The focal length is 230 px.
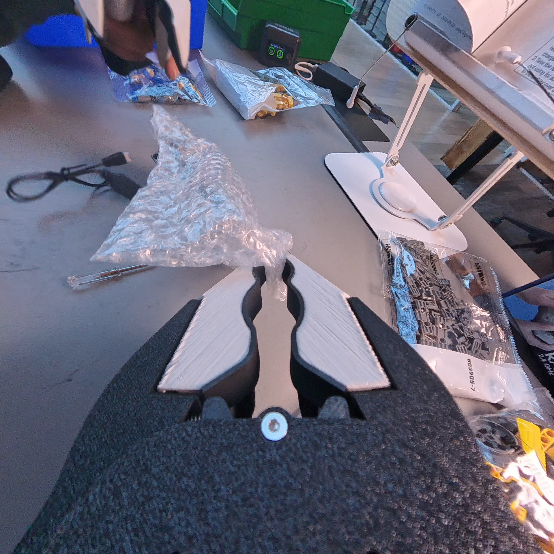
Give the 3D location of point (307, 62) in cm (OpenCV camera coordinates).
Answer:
(7.0, -49.0, 53.1)

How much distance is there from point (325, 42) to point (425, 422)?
79.3 cm

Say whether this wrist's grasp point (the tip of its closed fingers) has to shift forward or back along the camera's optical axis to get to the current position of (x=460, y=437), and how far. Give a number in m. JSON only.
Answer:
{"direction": "back", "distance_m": 0.099}

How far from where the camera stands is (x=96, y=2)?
15.0cm

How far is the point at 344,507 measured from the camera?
41 mm

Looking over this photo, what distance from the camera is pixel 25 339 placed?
15.9 cm

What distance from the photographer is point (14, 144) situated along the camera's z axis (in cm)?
23.2

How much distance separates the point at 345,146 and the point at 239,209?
0.37 metres

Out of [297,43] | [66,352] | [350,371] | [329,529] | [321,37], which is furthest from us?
[321,37]

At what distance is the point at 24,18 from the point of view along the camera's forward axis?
23.1cm

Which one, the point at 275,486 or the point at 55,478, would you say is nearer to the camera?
the point at 275,486

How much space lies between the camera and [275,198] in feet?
0.97

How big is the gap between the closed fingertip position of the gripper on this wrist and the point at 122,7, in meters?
0.28

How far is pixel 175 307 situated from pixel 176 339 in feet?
0.43

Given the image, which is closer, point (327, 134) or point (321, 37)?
point (327, 134)

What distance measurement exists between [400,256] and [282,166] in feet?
0.67

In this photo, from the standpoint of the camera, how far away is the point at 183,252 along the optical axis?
0.400 ft

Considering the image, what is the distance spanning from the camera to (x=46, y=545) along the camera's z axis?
3.9 cm

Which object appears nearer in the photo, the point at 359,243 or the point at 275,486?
the point at 275,486

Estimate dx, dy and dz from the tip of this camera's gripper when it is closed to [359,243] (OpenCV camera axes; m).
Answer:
(0.106, -0.029, 0.147)

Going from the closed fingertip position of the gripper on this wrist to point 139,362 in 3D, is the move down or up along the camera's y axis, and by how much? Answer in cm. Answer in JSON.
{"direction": "down", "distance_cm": 4.0}

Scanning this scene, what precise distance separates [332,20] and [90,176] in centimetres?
64.3

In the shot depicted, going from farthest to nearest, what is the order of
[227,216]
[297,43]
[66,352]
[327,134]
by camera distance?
[297,43] > [327,134] > [66,352] > [227,216]

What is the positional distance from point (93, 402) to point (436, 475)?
0.624 ft

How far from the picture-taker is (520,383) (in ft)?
0.76

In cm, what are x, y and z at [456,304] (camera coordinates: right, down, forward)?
(20.5, 3.2, 26.6)

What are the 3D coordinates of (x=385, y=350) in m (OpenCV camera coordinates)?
(0.034, 0.023, 0.074)
